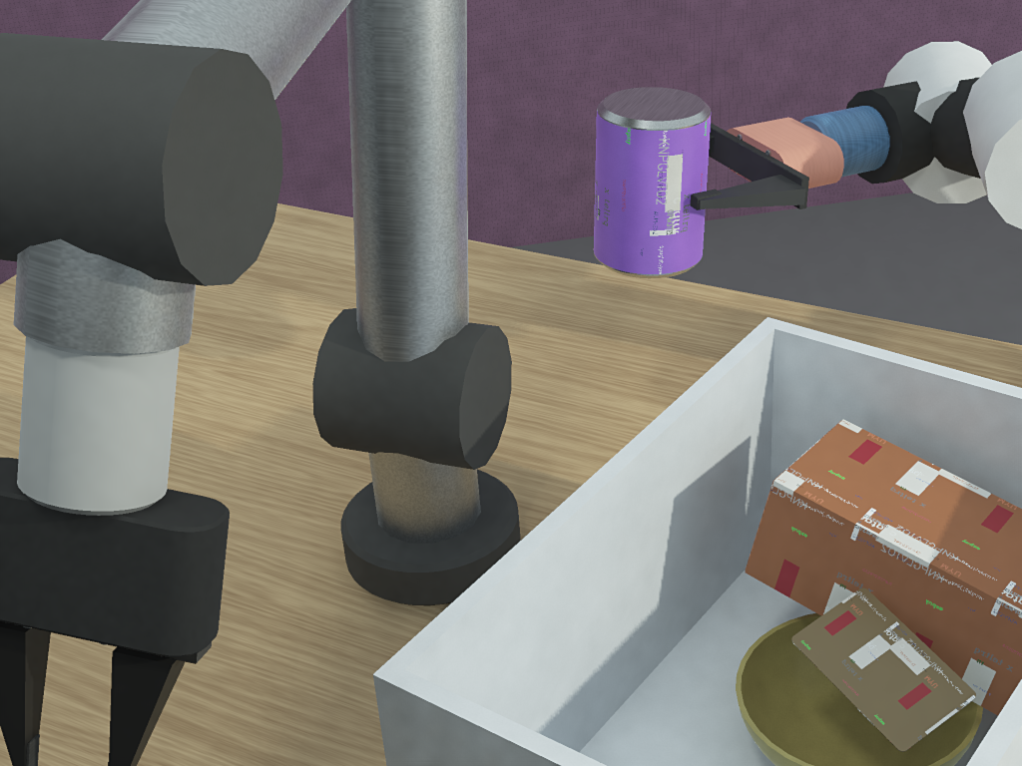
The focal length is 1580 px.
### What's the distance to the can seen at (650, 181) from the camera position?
101.6cm

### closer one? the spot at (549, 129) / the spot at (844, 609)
The spot at (844, 609)

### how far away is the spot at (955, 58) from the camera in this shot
114.4cm

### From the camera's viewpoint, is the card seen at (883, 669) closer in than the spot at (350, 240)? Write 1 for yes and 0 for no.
1

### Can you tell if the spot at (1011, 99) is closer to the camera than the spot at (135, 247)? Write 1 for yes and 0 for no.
0

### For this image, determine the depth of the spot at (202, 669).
99.8cm

